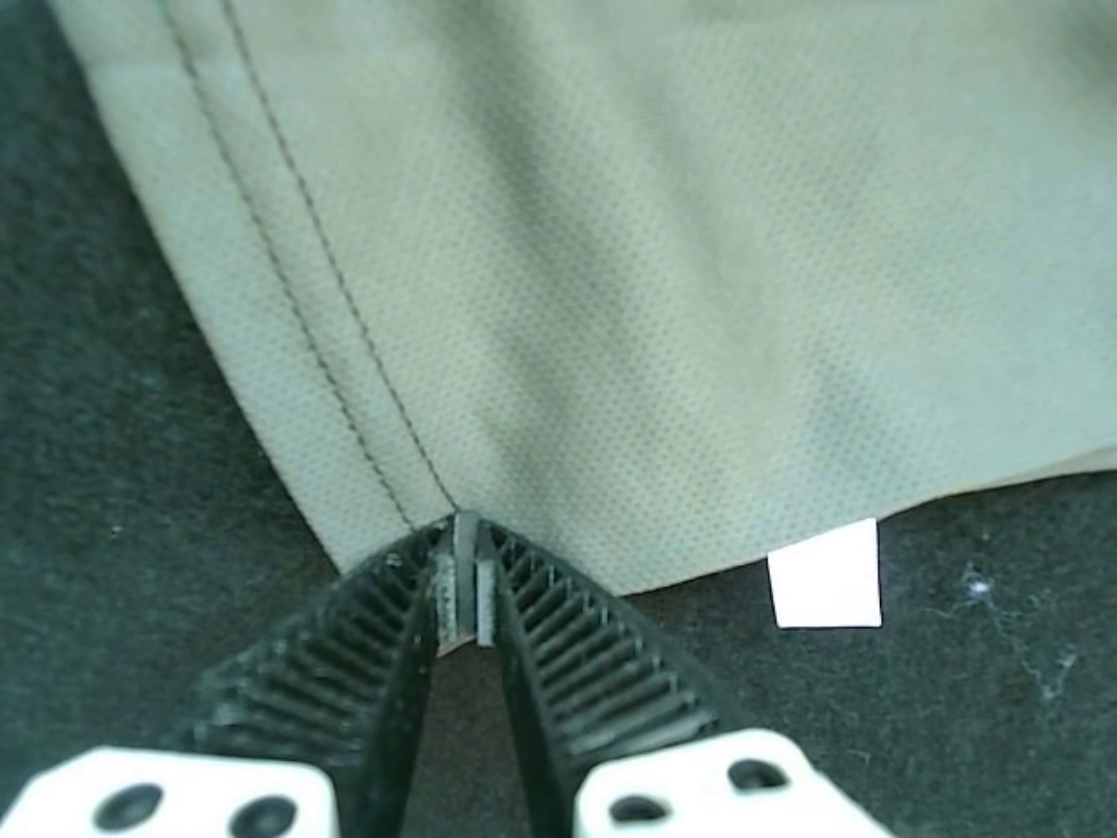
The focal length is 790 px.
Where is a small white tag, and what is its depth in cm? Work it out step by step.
Position in the image: (824, 576)
Edges: (770, 577), (877, 572)
Size in the image = √((877 - 770)² + (577 - 572)²) = 107 px
Real size ≈ 2.0 cm
Distance = focal length × real size / size in the image = 790 × 2.0 / 107 = 14.8 cm
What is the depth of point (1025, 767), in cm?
16.3
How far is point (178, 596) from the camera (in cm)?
14.5
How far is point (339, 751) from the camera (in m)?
0.092
